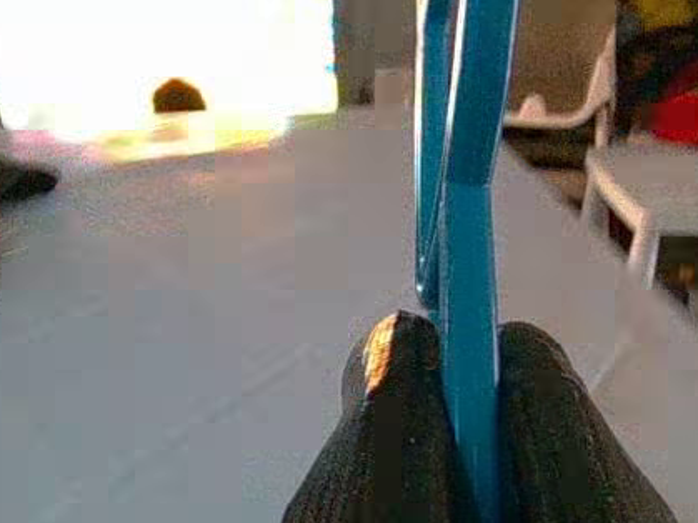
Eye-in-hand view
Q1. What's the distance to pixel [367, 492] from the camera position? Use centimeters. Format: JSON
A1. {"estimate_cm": 6.0}

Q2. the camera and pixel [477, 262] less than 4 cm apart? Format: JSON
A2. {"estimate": false}

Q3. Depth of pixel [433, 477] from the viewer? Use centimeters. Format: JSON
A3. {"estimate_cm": 6.2}

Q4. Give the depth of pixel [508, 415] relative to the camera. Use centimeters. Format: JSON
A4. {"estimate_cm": 7.1}

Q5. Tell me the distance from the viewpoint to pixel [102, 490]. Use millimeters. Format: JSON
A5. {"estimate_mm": 202}

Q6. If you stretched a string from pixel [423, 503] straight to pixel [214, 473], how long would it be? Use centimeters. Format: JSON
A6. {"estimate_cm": 16.1}

